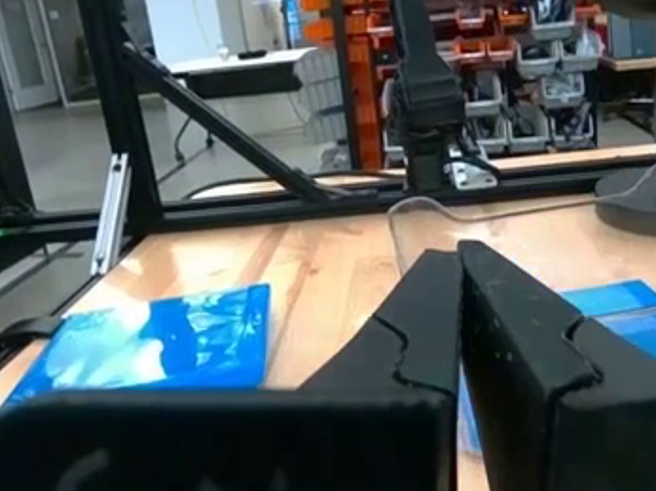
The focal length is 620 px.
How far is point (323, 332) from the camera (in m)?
0.50
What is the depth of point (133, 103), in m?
0.73
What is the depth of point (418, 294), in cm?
8.1
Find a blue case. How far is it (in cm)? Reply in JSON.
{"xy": [177, 344], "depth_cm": 45.1}
